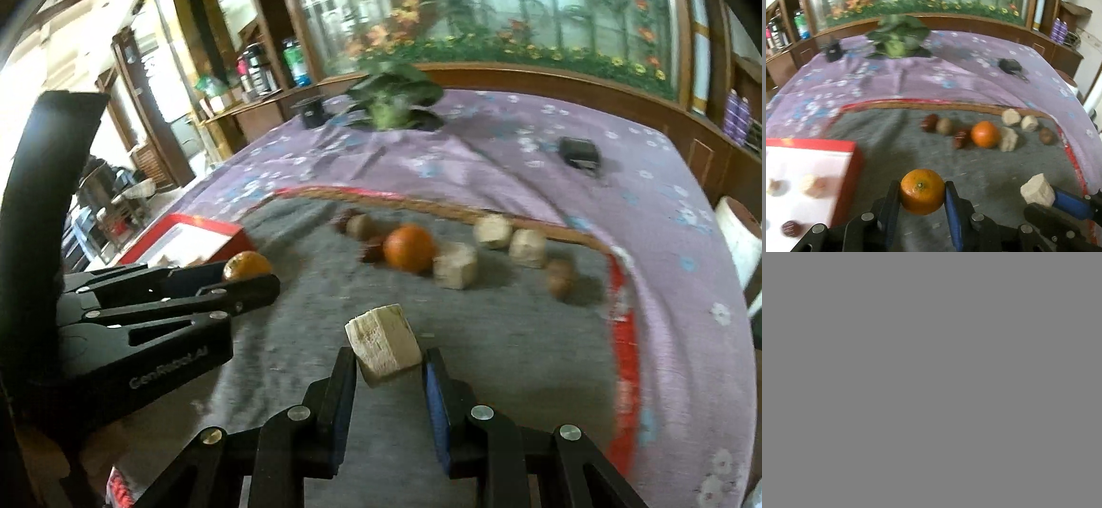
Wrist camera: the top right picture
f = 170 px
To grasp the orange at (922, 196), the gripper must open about 3.0 cm.
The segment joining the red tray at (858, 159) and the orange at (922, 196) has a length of 10.5 cm.
